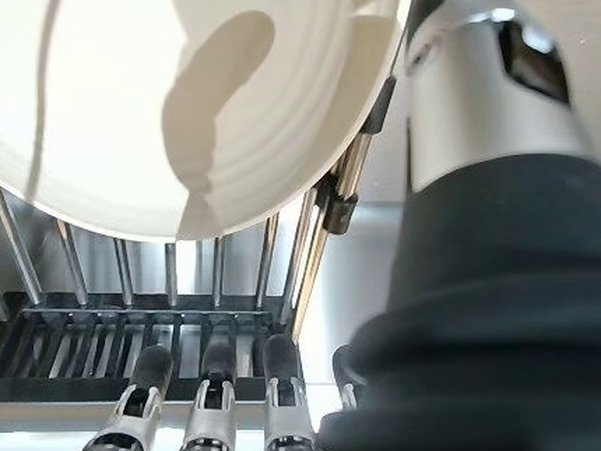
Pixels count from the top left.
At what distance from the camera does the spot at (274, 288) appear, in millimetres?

About 273 millimeters.

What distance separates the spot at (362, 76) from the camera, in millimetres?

About 133 millimeters.

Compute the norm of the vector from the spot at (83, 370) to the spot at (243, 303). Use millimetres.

About 114 millimeters.

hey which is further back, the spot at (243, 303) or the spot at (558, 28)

The spot at (558, 28).

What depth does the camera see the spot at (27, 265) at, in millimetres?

About 267 millimeters.

